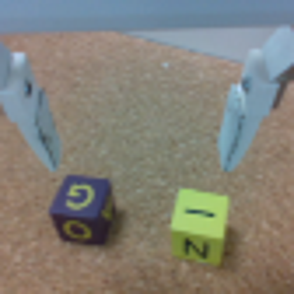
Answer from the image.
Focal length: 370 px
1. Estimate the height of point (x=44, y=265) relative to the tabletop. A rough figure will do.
~0 in
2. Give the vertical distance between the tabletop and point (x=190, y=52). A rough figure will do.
~0 in
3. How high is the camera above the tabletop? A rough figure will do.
~10 in
